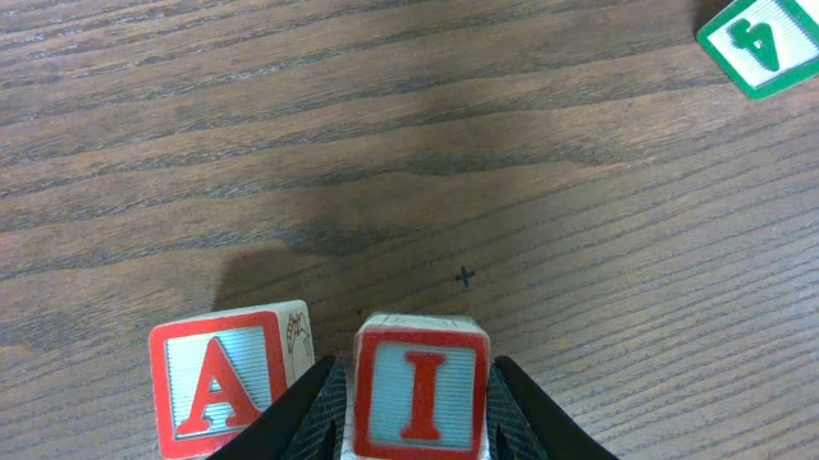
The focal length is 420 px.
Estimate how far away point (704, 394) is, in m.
0.126
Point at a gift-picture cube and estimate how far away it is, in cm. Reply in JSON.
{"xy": [422, 353], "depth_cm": 9.0}
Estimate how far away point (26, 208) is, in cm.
12.3
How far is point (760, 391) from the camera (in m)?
0.127
